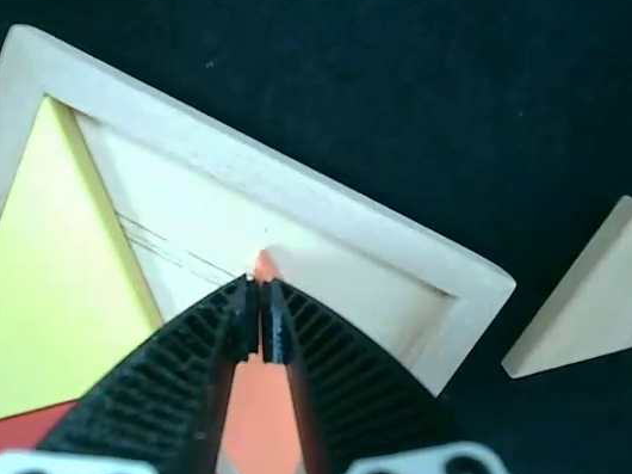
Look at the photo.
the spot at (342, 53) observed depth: 11 cm
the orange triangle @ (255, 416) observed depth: 14 cm
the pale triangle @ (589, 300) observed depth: 13 cm
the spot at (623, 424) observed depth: 15 cm
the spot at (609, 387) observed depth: 14 cm
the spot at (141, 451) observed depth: 8 cm
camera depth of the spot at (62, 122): 11 cm
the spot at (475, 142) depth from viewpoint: 12 cm
